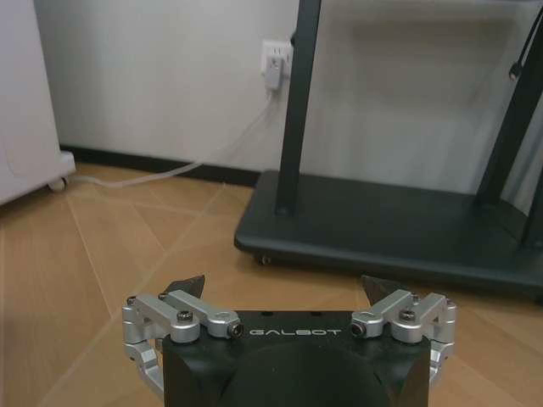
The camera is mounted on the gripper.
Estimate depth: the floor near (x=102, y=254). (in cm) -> 68.8
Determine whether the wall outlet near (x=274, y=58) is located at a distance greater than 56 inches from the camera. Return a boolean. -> false
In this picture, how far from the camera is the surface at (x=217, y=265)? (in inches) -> 27.1
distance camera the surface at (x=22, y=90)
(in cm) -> 73.8
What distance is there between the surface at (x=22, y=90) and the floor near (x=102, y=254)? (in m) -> 0.420
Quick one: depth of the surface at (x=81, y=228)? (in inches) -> 30.5
